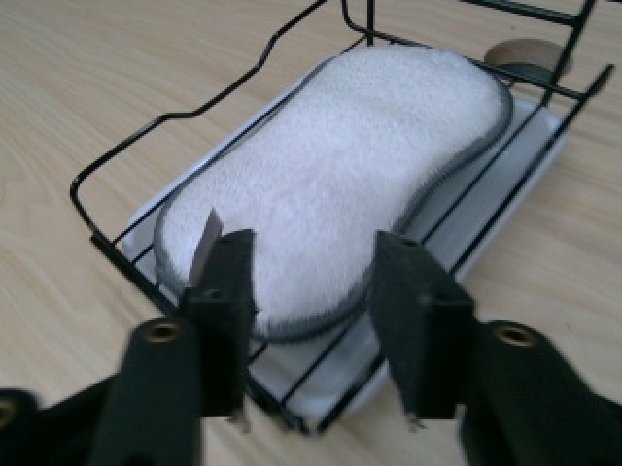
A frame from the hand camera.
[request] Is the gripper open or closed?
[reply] It is open.
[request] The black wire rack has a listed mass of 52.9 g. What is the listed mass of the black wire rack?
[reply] 52.9 g
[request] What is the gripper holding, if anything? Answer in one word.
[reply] Nothing
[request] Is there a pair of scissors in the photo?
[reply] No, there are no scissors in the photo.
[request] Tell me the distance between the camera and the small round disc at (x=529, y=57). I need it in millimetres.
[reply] It's roughly 283 mm from the lens.
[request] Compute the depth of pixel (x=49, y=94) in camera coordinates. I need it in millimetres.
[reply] Close to 319 mm.
